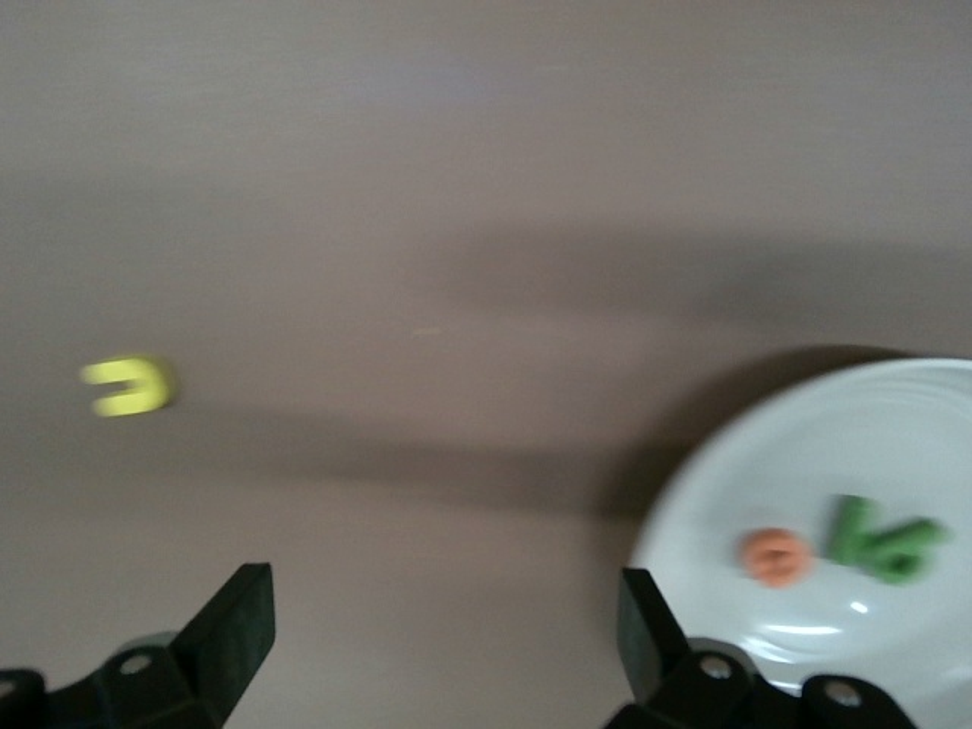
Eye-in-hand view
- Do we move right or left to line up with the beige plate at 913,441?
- right
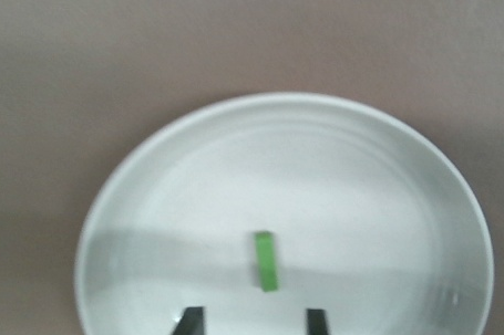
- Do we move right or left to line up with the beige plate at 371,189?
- right
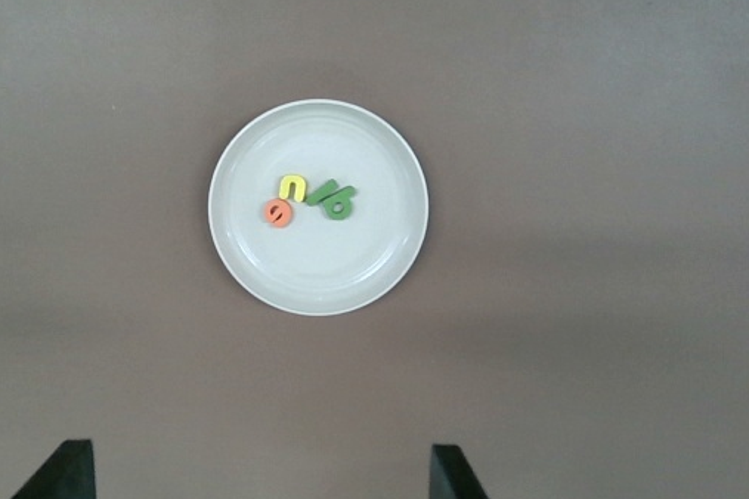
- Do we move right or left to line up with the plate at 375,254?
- right
